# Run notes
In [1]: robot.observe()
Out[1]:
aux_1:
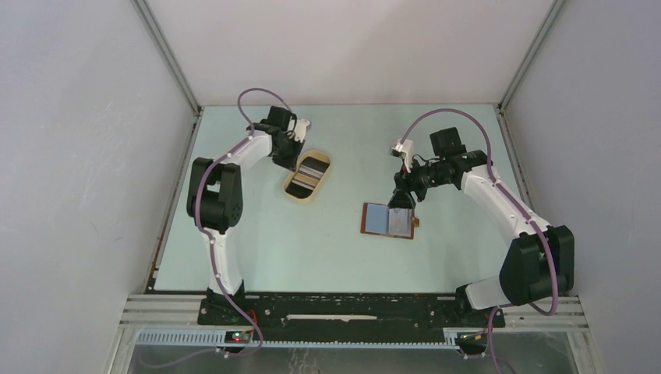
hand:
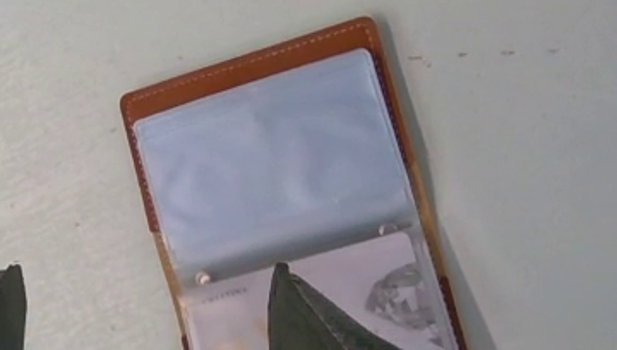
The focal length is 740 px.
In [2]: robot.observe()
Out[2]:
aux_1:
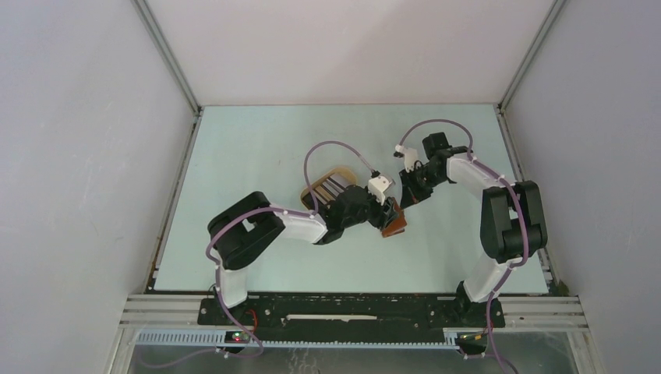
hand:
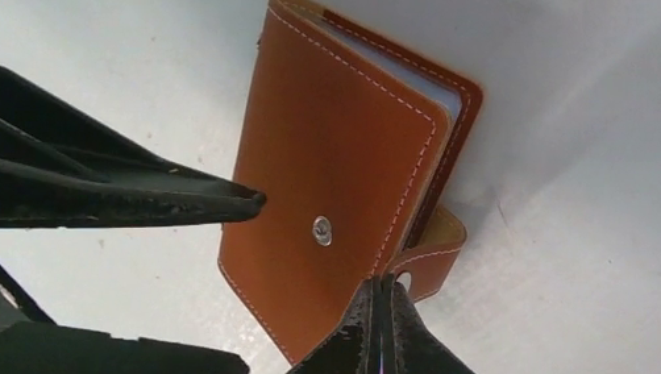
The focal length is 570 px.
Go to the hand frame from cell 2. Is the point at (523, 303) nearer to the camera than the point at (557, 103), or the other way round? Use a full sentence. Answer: The nearer to the camera, of the point at (557, 103) and the point at (523, 303), is the point at (557, 103).
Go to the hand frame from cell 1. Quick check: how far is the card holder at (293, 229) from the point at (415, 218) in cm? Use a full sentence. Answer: The distance of the card holder at (293, 229) from the point at (415, 218) is about 4.4cm.
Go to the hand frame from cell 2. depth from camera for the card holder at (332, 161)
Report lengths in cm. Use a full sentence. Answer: The card holder at (332, 161) sits 16.4cm from the camera.
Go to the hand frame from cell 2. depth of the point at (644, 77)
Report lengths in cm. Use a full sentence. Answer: The depth of the point at (644, 77) is 14.2cm.
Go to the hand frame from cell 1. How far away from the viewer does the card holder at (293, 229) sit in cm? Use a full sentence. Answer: The card holder at (293, 229) appears at a camera distance of 28.3cm.
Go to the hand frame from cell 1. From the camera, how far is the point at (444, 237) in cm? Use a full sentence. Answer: The z-distance from the camera to the point at (444, 237) is 28.8cm.
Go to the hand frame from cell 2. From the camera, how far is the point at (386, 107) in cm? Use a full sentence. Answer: Along the camera's viewing axis, the point at (386, 107) is 14.7cm out.
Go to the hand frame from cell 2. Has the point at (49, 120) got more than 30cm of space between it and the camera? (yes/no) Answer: no
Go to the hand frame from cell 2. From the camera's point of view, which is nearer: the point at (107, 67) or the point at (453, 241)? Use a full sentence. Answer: Of the point at (107, 67) and the point at (453, 241), the shallower in depth is the point at (453, 241).
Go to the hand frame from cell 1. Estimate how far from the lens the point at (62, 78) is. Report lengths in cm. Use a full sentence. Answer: From where the picture was taken, the point at (62, 78) is about 30.4cm away.
